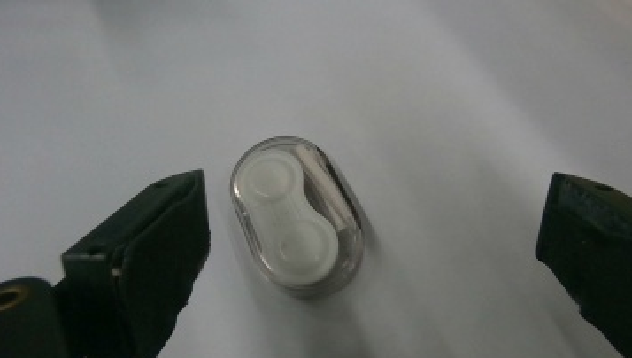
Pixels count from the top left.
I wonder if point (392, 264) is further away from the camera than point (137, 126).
nope
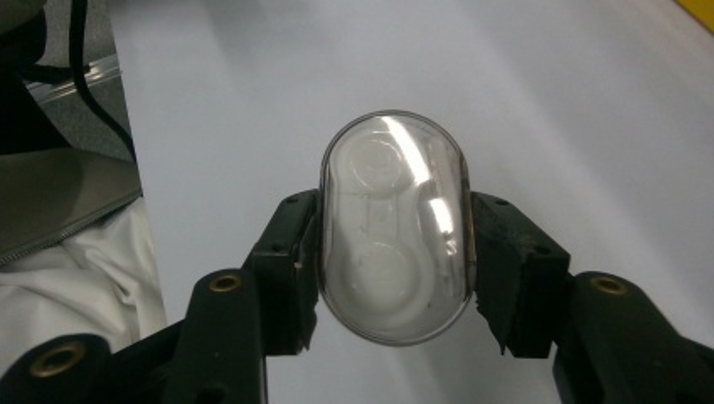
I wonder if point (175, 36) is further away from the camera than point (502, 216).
yep
